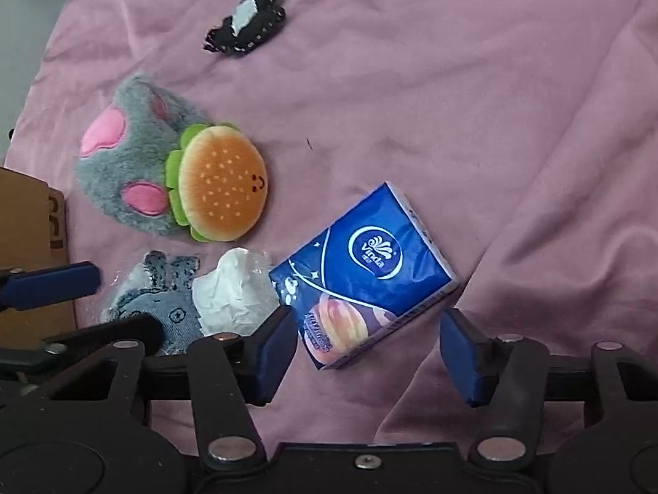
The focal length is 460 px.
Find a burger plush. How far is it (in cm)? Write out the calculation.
Position in the image: (223, 187)
Edges: (216, 125), (216, 242)
Apparent size = 242 − 125 = 117 px
Real size ≈ 6.0 cm
Distance = focal length × real size / apparent size = 460 × 6.0 / 117 = 23.6 cm
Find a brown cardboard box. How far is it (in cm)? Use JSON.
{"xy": [5, 219], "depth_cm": 26.7}
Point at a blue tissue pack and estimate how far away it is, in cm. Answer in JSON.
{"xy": [372, 274], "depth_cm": 18.1}
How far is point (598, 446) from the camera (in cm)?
5.3
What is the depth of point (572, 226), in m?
0.167
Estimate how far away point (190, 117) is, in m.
0.260
